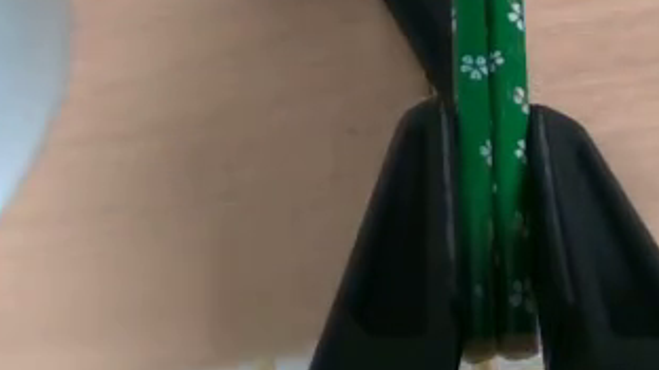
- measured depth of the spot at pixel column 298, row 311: 18.2 cm
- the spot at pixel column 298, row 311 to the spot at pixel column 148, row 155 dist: 6.4 cm
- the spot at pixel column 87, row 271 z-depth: 19.7 cm
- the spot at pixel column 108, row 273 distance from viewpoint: 19.6 cm
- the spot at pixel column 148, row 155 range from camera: 20.7 cm
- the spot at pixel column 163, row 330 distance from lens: 18.8 cm
